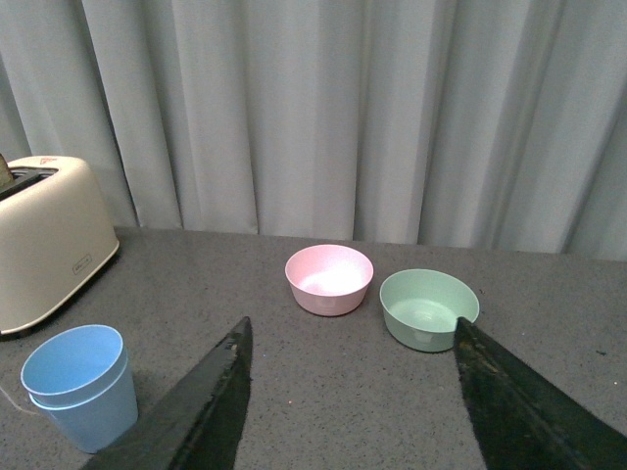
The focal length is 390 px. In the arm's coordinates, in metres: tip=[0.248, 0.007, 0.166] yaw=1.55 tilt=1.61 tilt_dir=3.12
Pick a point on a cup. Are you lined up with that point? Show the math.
Cup: pixel (76, 377)
Where the gripper would land if it went straight down: below the image
Offset right in the image ~ -0.238 m
Offset up in the image ~ 0.182 m
Image right, in the arm's axes = (cos(yaw), sin(yaw)) = (cos(1.55), sin(1.55)) = (0.021, 1.000)
Image up, in the arm's axes = (-sin(yaw), cos(yaw)) = (-1.000, 0.021)
Move = offset right * image right + offset up * image up = -0.238 * (0.021, 1.000) + 0.182 * (-1.000, 0.021) = (-0.187, -0.234) m
Goal = tip + move = (0.248, 0.007) + (-0.187, -0.234) = (0.061, -0.227) m
Length of the move = sqrt((-0.187)**2 + (-0.234)**2) = 0.300 m
Lined up (within 0.02 m)? 0.300 >= 0.02, so no
